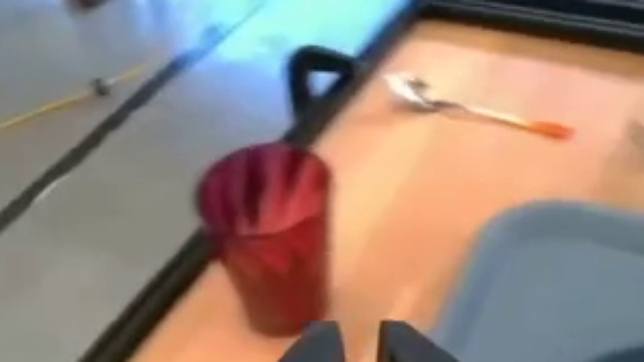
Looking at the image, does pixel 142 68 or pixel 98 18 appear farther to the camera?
pixel 98 18

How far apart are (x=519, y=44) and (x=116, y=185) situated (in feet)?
4.868

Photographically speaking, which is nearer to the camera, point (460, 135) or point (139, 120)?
point (460, 135)

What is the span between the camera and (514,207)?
1.903 feet

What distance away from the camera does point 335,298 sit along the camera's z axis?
1.723ft

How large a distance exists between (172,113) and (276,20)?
2.154 feet

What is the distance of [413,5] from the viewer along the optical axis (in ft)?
2.697

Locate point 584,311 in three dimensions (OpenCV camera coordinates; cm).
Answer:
(18.2, 9.1, 49.0)

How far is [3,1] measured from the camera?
3119mm

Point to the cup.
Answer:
(267, 235)

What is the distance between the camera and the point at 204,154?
2080 millimetres

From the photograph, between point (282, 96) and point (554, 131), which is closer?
point (554, 131)

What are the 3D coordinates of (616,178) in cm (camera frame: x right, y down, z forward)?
(24.4, -0.1, 59.4)

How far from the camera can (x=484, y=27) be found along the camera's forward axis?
802mm

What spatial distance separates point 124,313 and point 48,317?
1.248 meters

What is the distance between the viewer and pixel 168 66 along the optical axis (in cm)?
252.7

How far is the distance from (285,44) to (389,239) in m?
2.065

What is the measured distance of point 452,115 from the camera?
0.684 meters

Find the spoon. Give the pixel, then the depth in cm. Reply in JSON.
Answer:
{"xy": [478, 109], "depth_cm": 68.7}
